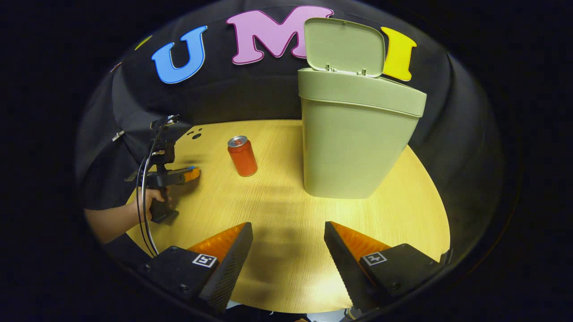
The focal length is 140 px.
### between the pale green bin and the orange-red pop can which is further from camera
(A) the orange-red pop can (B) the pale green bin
A

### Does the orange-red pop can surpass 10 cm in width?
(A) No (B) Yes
A

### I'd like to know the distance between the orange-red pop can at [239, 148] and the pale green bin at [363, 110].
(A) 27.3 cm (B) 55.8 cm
A

